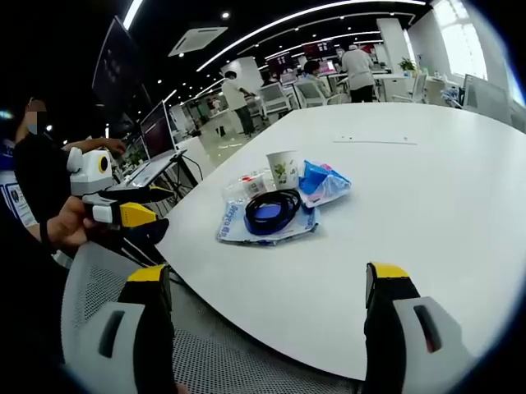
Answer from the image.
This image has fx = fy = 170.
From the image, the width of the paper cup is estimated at five centimetres.
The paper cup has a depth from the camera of thirty-five centimetres.
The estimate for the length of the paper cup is eight centimetres.
